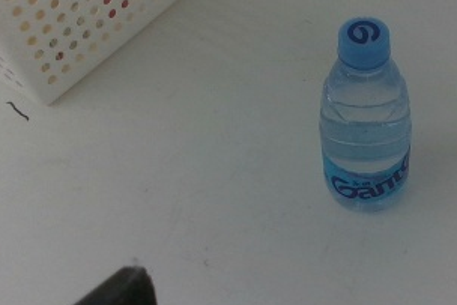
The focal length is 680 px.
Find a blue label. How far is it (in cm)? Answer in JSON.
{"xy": [364, 188], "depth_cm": 48.8}
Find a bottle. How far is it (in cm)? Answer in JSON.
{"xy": [364, 105], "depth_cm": 43.2}
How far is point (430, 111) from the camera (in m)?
0.58
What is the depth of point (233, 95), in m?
0.60
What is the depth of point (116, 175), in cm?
54.7
